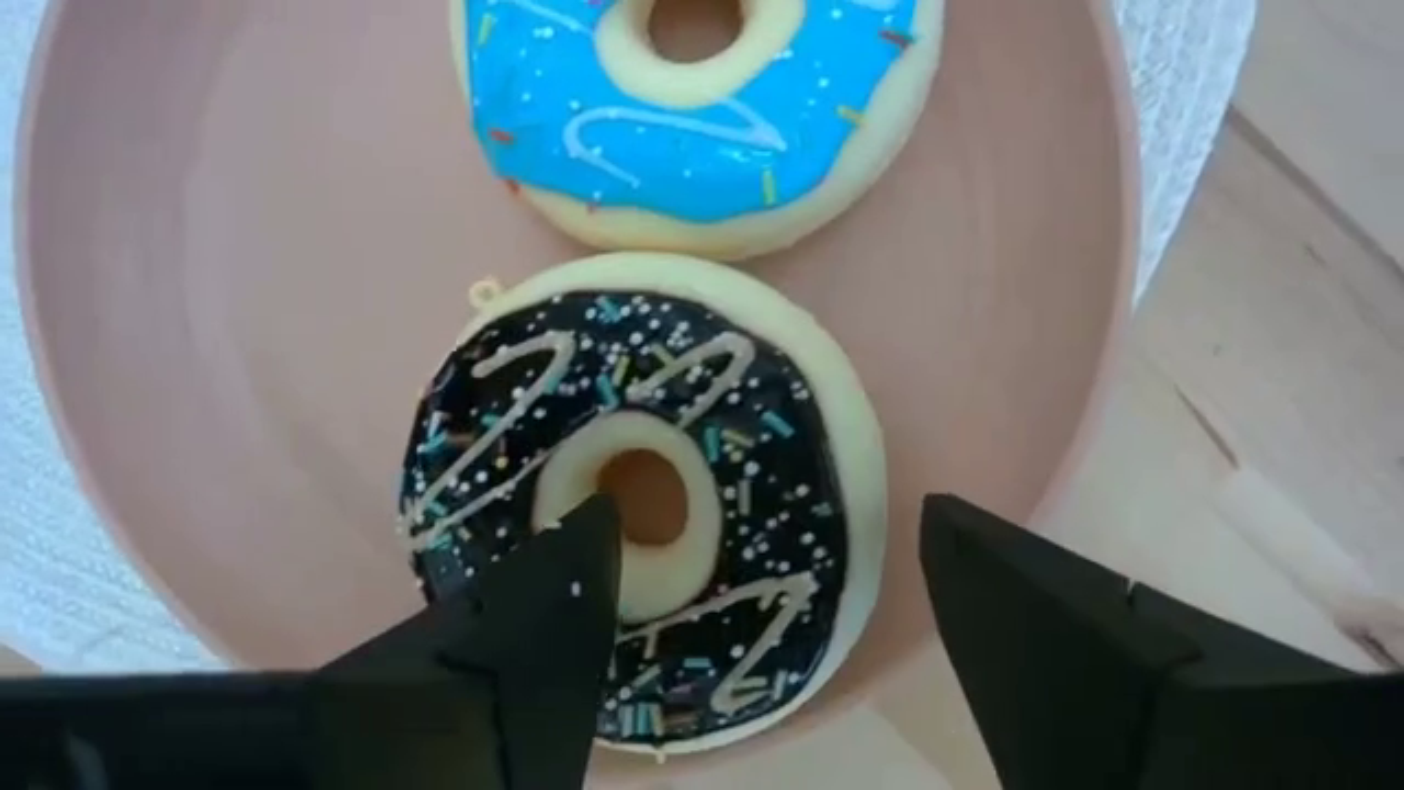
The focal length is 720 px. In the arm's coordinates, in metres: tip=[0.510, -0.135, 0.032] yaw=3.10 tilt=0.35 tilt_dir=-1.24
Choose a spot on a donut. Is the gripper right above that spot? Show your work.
Donut: pixel (641, 352)
Where the gripper would land: (772, 521)
Error right in the picture ≈ -0.019 m
Error up in the picture ≈ 0.025 m
Picture right, in the arm's axes = (cos(yaw), sin(yaw)) = (cos(3.10), sin(3.10)) = (-0.999, 0.042)
Picture up, in the arm's axes = (-sin(yaw), cos(yaw)) = (-0.042, -0.999)
Move = error right × picture right + error up × picture up = -0.019 × (-0.999, 0.042) + 0.025 × (-0.042, -0.999) = (0.018, -0.026) m
Goal = tip + move = (0.510, -0.135) + (0.018, -0.026) = (0.528, -0.161) m
Distance to move = √(0.018² + (-0.026)²) = 0.032 m
Lined up (within 0.02 m)? 0.032 ≥ 0.02, so no
